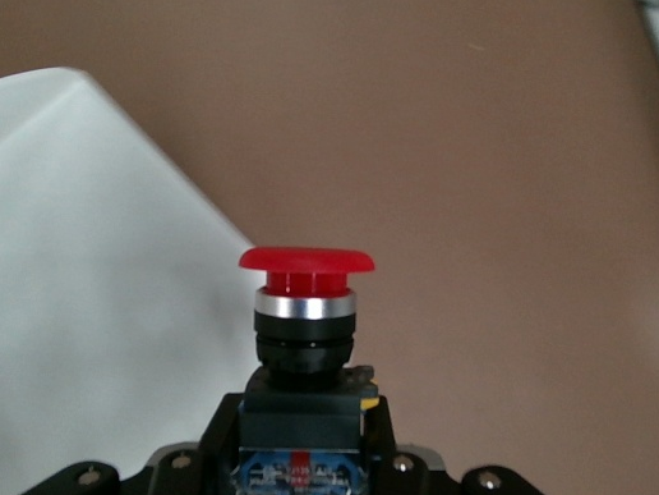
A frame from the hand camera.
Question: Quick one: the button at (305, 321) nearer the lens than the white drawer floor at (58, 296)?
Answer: yes

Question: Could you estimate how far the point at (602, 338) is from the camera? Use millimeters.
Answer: ~474 millimeters

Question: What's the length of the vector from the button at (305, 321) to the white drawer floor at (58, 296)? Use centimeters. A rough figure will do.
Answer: ~23 centimeters

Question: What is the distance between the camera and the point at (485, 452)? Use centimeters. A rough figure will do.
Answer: ~45 centimeters

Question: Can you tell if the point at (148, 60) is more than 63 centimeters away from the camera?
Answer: no

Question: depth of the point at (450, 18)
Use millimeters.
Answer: ~506 millimeters

